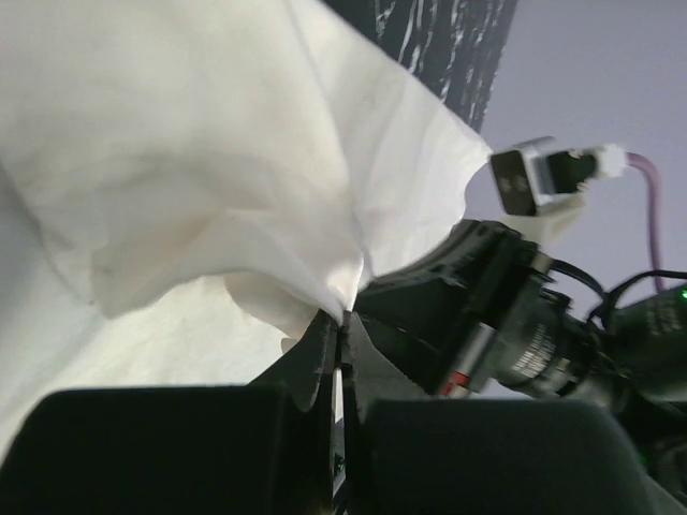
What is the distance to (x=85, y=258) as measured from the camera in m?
0.133

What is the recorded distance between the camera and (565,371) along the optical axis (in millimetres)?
230

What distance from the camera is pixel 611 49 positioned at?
585 millimetres

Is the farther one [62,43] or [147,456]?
[62,43]

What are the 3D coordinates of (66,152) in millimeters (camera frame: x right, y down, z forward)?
(-79, -31, 118)

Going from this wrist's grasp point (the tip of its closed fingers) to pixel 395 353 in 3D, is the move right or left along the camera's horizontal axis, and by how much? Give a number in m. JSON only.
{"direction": "right", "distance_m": 0.029}

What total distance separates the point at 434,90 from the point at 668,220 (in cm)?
47.3

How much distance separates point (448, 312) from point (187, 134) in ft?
0.511

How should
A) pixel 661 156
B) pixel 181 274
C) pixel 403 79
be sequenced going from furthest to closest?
pixel 661 156 > pixel 403 79 > pixel 181 274

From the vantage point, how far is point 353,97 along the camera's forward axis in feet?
0.830

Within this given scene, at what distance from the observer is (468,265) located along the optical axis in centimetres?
22.2

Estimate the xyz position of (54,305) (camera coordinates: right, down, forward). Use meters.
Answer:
(-0.091, 0.014, 0.130)

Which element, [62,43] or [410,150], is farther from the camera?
[410,150]

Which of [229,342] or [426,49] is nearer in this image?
[229,342]

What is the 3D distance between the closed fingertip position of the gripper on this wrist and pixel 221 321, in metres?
0.087

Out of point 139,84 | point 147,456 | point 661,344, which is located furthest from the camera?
point 661,344

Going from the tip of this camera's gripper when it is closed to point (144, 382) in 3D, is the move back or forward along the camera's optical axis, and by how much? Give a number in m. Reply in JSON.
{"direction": "forward", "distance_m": 0.026}

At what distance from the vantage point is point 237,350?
0.764ft

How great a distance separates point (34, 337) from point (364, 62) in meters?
0.217

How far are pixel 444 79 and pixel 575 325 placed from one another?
26.8cm

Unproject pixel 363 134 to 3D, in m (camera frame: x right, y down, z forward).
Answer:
(0.012, -0.086, 0.282)

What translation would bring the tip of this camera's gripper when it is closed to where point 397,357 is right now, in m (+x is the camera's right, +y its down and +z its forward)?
(0.031, 0.033, 0.080)

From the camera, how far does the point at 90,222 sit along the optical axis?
13.0 cm

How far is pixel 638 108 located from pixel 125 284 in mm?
703

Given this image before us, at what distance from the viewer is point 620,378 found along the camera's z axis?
0.778 feet

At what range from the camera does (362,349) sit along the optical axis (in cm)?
10.0

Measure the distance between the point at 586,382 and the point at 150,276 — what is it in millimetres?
231
